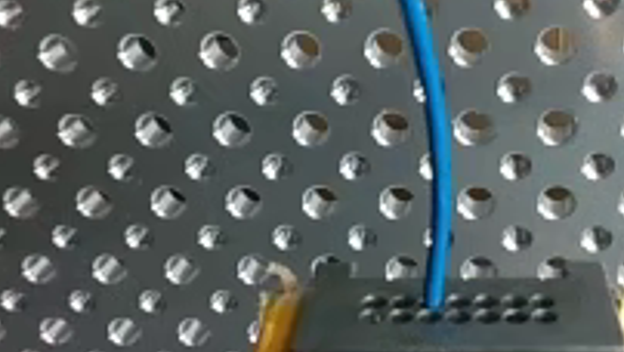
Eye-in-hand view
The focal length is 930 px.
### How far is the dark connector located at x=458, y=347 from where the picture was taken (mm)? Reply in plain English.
The estimated depth of the dark connector located at x=458, y=347 from the camera is 112 mm.

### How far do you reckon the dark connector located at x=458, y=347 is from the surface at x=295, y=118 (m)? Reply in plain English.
The actual distance between the dark connector located at x=458, y=347 and the surface at x=295, y=118 is close to 0.127 m.

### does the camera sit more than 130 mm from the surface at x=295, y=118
yep

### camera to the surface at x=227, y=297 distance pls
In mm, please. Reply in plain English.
From the lens, the surface at x=227, y=297 is about 262 mm away.

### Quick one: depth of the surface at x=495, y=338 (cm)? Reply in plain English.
The depth of the surface at x=495, y=338 is 11.2 cm.

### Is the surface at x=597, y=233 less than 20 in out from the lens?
yep

